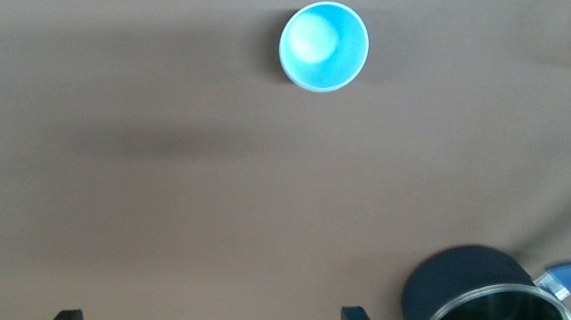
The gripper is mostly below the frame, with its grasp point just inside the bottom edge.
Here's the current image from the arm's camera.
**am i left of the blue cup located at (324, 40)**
Yes.

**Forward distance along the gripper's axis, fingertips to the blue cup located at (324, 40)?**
Approximately 29.9 cm.

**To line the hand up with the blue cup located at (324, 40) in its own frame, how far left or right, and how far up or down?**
9.6 cm to the right and 14.4 cm up.

